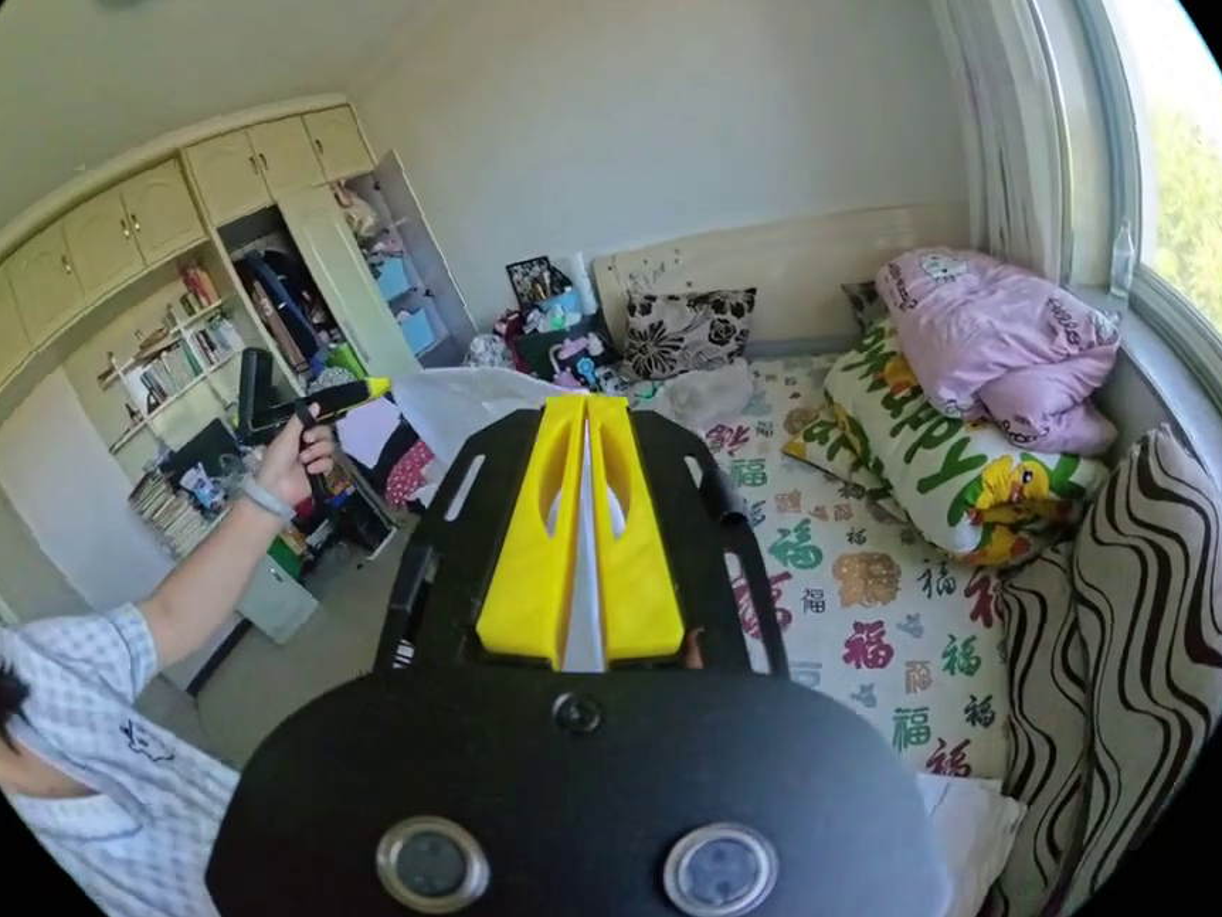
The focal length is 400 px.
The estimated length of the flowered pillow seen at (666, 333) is 0.54 m.
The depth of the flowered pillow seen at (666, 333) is 1.65 m.
